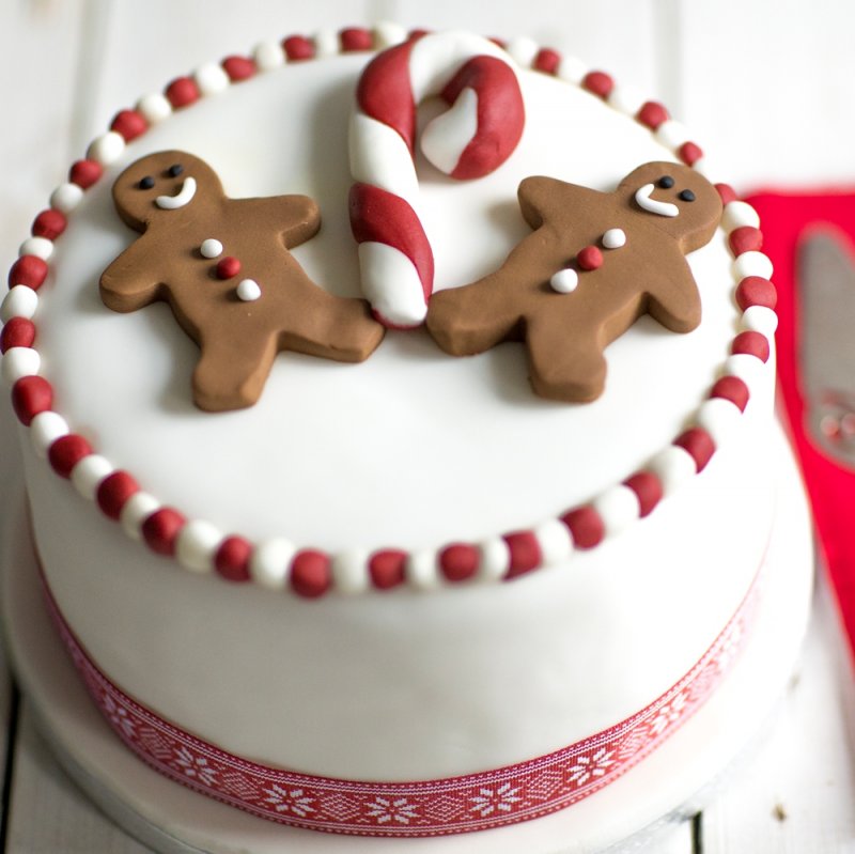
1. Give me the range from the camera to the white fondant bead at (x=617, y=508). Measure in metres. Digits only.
0.517
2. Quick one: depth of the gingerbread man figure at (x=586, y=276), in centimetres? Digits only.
54.8
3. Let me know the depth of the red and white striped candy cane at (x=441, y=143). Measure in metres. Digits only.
0.571
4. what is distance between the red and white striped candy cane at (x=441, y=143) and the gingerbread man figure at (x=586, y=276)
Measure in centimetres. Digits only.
5.7
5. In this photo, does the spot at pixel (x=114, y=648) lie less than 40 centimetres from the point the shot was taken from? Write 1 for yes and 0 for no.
0
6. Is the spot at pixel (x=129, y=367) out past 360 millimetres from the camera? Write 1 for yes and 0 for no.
1
